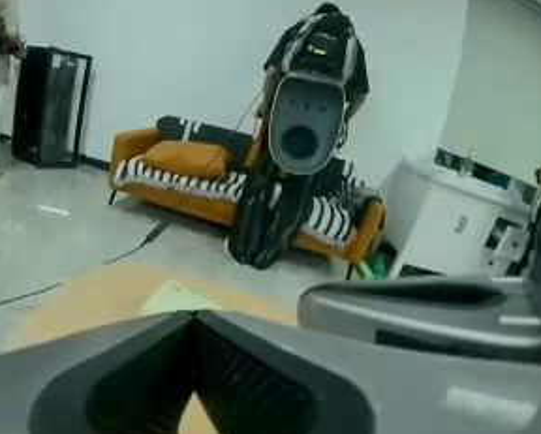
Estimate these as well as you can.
depth reading for the orange sofa seen at (132, 147) ... 1.60 m
camera proximity the spot at pixel (109, 15) vs the stand seen at (314, 121) ... the stand seen at (314, 121)
the orange sofa seen at (132, 147) to the spot at pixel (57, 305) straight line ... 1.40 m
est. distance the spot at pixel (201, 239) to the stand seen at (314, 121) ... 0.97 m
the spot at pixel (201, 239) distance from lens ... 1.73 m
depth at the spot at pixel (252, 42) ... 1.83 m
lens-to-spot at pixel (222, 124) distance ... 2.05 m
the spot at pixel (57, 305) vs the spot at pixel (207, 74) nearer ... the spot at pixel (57, 305)
